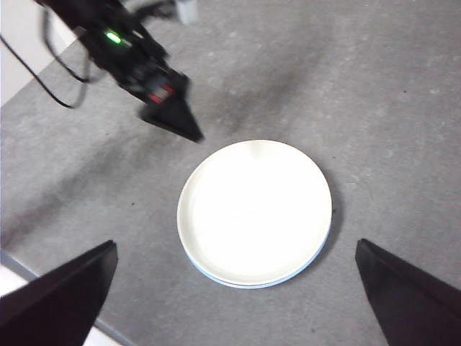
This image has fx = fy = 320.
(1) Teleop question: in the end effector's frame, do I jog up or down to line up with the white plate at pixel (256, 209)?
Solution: Down.
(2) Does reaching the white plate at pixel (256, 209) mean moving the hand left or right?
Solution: Right.
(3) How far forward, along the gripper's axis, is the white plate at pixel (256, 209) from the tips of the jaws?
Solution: 29.5 cm.
